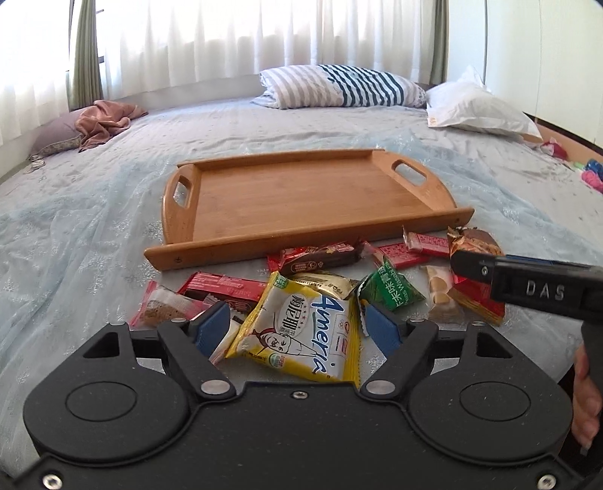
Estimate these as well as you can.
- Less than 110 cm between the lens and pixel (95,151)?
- yep
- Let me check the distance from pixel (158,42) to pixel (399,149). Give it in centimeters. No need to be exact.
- 158 cm
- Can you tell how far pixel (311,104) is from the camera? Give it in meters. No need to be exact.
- 1.16 m
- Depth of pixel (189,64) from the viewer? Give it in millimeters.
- 1339 mm
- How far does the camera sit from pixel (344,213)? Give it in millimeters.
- 330 mm
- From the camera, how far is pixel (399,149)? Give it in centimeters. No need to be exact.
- 53 cm
